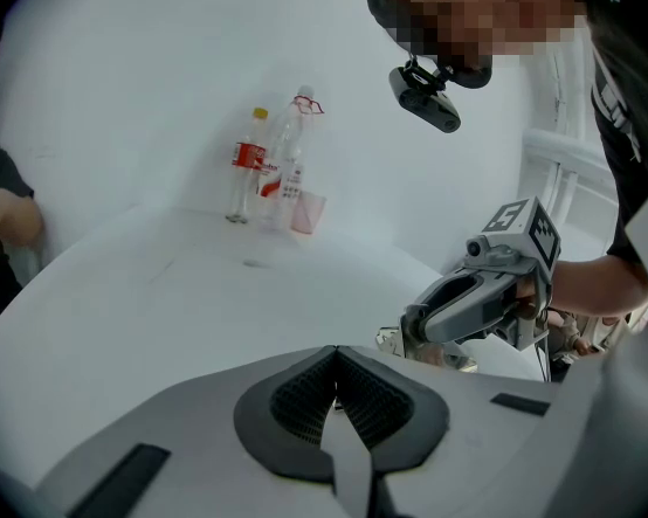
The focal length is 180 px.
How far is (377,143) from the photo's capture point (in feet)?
1.456

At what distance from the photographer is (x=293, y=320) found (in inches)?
6.62

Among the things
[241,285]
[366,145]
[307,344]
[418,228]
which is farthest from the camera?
[418,228]

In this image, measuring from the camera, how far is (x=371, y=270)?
0.353 m

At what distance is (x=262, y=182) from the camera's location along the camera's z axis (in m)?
0.326

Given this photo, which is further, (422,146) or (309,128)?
(422,146)

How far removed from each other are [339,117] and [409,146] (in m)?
0.267

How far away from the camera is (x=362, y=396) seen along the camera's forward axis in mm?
73

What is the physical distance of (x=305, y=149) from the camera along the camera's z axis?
388mm

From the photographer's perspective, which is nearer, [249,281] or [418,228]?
[249,281]

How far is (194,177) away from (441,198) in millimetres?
873

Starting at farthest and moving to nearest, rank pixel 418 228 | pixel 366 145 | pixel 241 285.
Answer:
1. pixel 418 228
2. pixel 366 145
3. pixel 241 285

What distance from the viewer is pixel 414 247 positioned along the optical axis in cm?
74.4

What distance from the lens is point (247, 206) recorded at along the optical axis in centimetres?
35.6

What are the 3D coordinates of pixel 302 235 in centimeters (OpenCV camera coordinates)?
(-5.3, -5.7, 42.4)

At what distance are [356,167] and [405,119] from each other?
0.239m

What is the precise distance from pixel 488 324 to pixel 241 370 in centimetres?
18.0

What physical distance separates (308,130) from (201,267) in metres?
0.375

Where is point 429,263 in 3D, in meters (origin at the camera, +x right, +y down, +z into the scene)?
(0.580, 0.025, 0.874)

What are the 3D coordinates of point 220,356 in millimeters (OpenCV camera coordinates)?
(-76, 71, 111)

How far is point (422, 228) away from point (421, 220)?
4.8cm

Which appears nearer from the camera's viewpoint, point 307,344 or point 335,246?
point 307,344

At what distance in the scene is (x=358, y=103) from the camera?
36.8 centimetres
